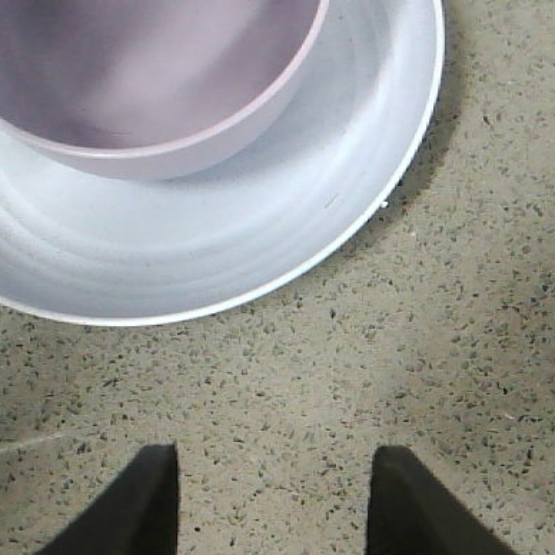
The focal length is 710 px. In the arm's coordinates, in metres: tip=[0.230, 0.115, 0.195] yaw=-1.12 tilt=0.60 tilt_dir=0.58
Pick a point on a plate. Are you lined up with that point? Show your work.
Plate: at (57, 242)
Where the gripper would land if lowered vertically: (303, 495)
Error right in the image: about -0.091 m
Error up in the image: about 0.090 m
Image right, in the arm's axes = (cos(yaw), sin(yaw)) = (cos(-1.12), sin(-1.12)) = (0.436, -0.900)
Image up, in the arm's axes = (-sin(yaw), cos(yaw)) = (0.900, 0.436)
Move = error right * image right + error up * image up = -0.091 * (0.436, -0.900) + 0.090 * (0.900, 0.436) = (0.041, 0.121) m
Target = tip + move = (0.230, 0.115) + (0.041, 0.121) = (0.271, 0.236) m
Length of the move = sqrt(0.041^2 + 0.121^2) = 0.128 m
Lined up (within 0.02 m)? 0.128 >= 0.02, so no
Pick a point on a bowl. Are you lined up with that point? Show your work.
Bowl: at (128, 89)
Where the gripper would land if lowered vertically: (303, 495)
Error right in the image: about -0.070 m
Error up in the image: about 0.155 m
Image right, in the arm's axes = (cos(yaw), sin(yaw)) = (cos(-1.12), sin(-1.12)) = (0.436, -0.900)
Image up, in the arm's axes = (-sin(yaw), cos(yaw)) = (0.900, 0.436)
Move = error right * image right + error up * image up = -0.070 * (0.436, -0.900) + 0.155 * (0.900, 0.436) = (0.109, 0.131) m
Target = tip + move = (0.230, 0.115) + (0.109, 0.131) = (0.339, 0.246) m
Length of the move = sqrt(0.109^2 + 0.131^2) = 0.170 m
Lined up (within 0.02 m)? 0.170 >= 0.02, so no
